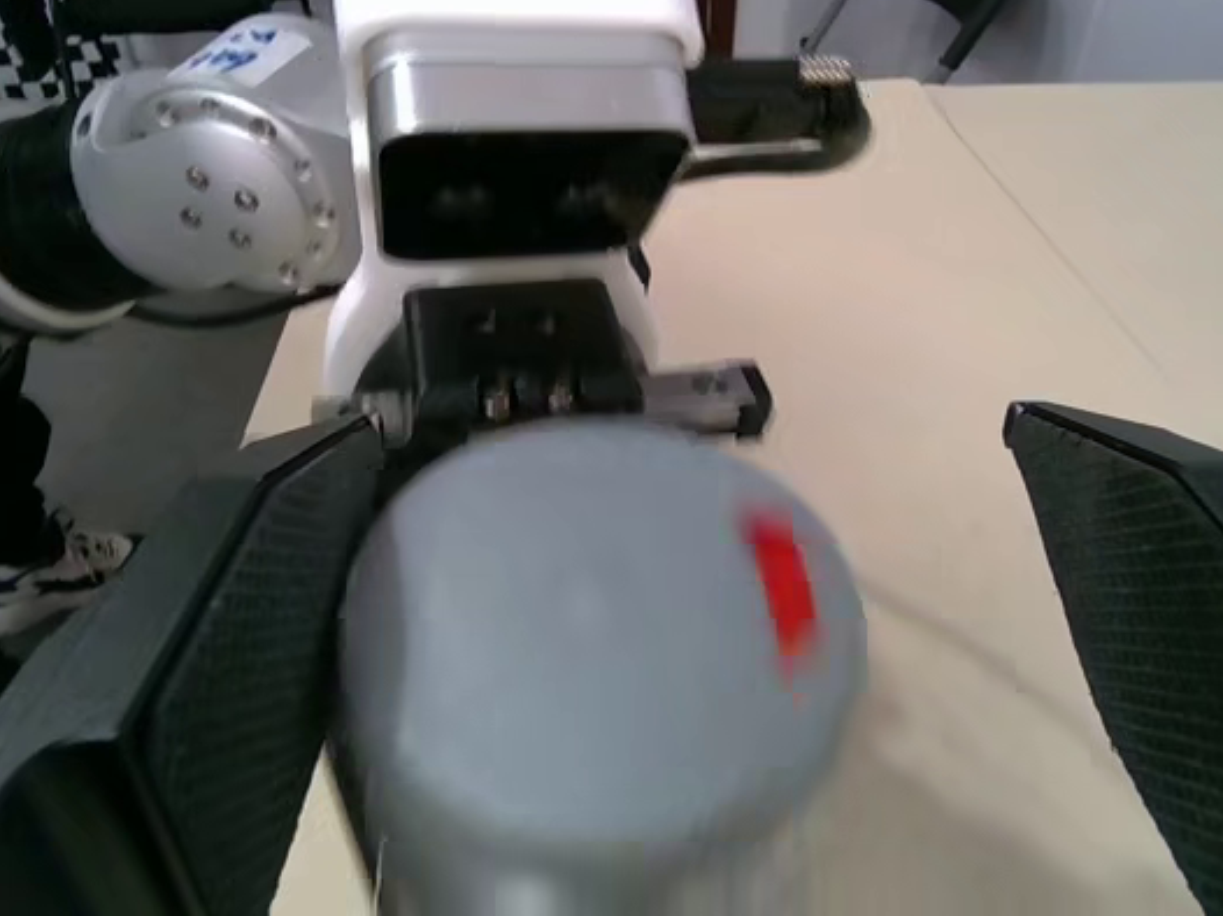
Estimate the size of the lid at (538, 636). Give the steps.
Real size ≈ 4.7 cm
Edge pixels: (344, 626), (864, 653)
Apparent size = √((864 − 344)² + (653 − 626)²) = 521 px
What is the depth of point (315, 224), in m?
0.22
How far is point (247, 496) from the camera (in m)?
0.07
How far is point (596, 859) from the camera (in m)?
0.06
